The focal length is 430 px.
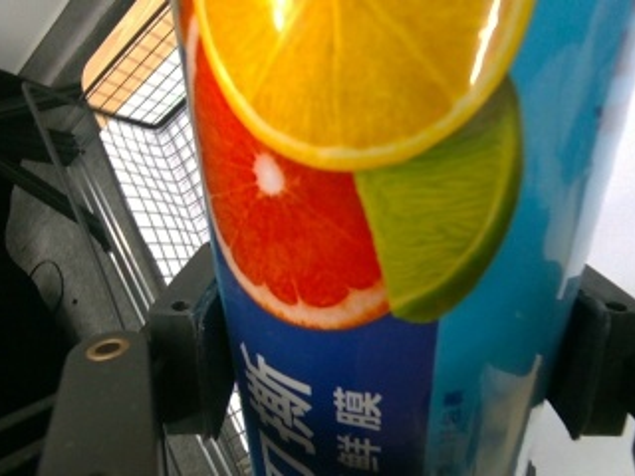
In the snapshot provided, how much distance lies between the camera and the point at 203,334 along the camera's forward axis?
7.2cm

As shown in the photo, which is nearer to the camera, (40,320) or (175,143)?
(175,143)

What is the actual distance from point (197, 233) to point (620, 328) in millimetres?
339

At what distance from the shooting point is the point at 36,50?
133.2 centimetres

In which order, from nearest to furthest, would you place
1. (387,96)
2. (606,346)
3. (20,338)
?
(387,96), (606,346), (20,338)

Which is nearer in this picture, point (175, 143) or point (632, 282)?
point (632, 282)

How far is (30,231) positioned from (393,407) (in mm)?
1791

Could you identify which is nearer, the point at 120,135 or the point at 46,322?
the point at 120,135

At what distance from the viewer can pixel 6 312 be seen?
4.068 ft

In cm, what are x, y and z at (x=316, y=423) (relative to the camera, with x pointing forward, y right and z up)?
(6.5, 0.0, -2.8)

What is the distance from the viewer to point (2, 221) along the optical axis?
4.441 feet

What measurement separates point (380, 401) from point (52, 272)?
1.696 m

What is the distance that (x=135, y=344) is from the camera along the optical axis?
0.223 ft

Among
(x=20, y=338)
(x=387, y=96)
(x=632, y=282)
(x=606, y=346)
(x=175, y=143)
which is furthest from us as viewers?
(x=20, y=338)

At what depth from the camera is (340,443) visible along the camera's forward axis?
0.214 ft

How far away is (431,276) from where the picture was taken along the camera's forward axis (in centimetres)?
5.2

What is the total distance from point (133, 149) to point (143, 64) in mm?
80

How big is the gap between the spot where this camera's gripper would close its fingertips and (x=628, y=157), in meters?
0.206

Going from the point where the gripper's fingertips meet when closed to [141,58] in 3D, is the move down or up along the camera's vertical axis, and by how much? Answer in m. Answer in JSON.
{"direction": "up", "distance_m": 0.174}

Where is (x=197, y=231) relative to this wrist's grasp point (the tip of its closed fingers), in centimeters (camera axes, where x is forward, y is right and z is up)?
(25.7, -11.6, 1.3)

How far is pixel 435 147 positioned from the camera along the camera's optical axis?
0.046m

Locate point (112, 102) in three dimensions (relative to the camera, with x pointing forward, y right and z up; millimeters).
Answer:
(419, -197, 131)

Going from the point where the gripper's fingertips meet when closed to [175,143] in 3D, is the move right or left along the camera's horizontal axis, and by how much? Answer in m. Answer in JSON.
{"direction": "left", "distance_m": 0.138}

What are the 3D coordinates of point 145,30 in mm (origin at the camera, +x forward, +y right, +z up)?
(385, -152, 184)

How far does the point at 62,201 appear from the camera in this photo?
130.1 centimetres

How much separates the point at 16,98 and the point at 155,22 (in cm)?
108.3

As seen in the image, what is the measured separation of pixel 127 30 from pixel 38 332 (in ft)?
3.907
